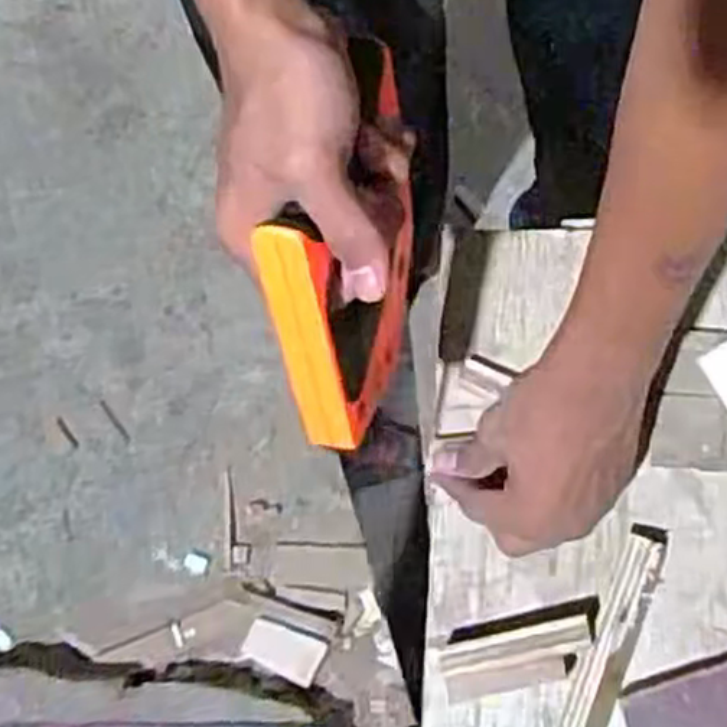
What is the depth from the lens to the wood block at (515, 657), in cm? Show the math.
Edge pixels: (440, 673), (591, 640)
True size across the line of sight ≈ 8.6 cm
Apparent size = √((591 − 440)² + (673 − 640)²) = 155 px
Focal length ≈ 1010 px
Depth = focal length × true size ÷ apparent size = 1010 × 8.6 ÷ 155 = 56.0 cm
